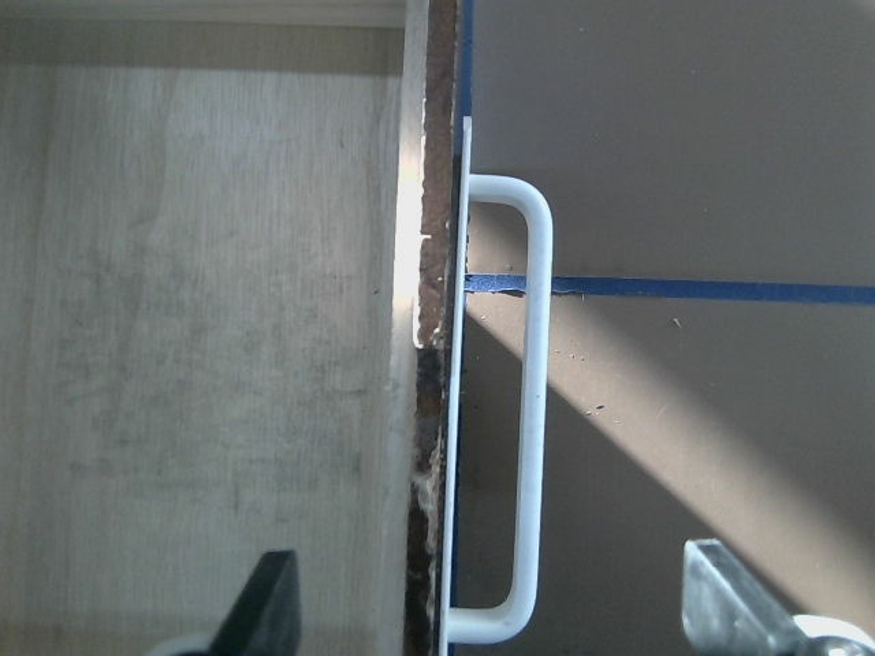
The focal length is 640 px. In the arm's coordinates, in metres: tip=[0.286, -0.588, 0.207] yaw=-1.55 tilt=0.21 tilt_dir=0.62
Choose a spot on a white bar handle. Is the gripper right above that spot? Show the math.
White bar handle: pixel (469, 625)
Where the gripper would land: (508, 456)
Error right in the image ~ -0.011 m
Error up in the image ~ -0.041 m
Image right, in the arm's axes = (cos(yaw), sin(yaw)) = (cos(-1.55), sin(-1.55)) = (0.021, -1.000)
Image up, in the arm's axes = (-sin(yaw), cos(yaw)) = (1.000, 0.021)
Move = error right * image right + error up * image up = -0.011 * (0.021, -1.000) + (-0.041) * (1.000, 0.021) = (-0.041, 0.010) m
New position = tip + move = (0.286, -0.588) + (-0.041, 0.010) = (0.245, -0.578) m
Distance to move = sqrt((-0.041)**2 + 0.010**2) = 0.042 m
Lined up (within 0.02 m)? 0.042 >= 0.02, so no
